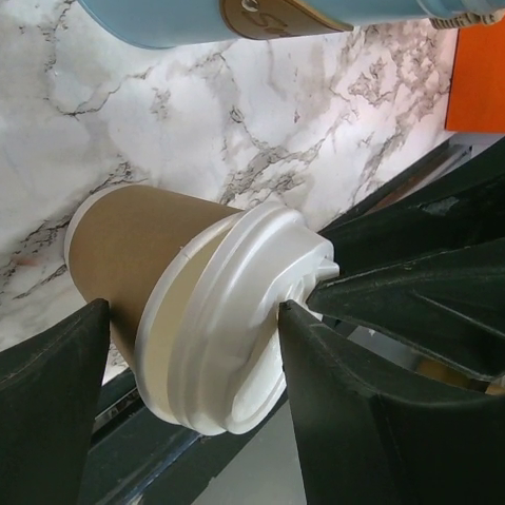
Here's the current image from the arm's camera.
Looking at the image, is the tan oval badge near (256, 19) situated on the gripper's left or right? Return JSON.
=> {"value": "right"}
What is the separation between the fingertips and the light-blue cup near (143, 22), in centimeters? Return JSON.
=> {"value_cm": 12.2}
How much farther forward along the gripper's axis is the tan oval badge near (256, 19) than the fingertips, in centimeters? Return JSON.
=> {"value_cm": 7.1}
